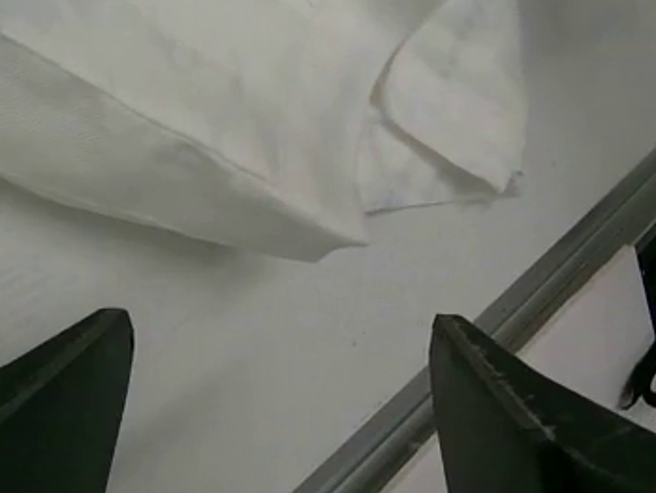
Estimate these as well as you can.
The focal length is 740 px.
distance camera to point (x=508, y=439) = 91 millimetres.
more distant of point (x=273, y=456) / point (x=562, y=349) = Point (x=562, y=349).
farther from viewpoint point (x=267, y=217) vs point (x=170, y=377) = Point (x=170, y=377).
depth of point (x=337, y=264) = 322 millimetres.
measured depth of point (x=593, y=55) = 437 millimetres.
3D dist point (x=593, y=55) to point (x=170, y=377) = 314 millimetres.
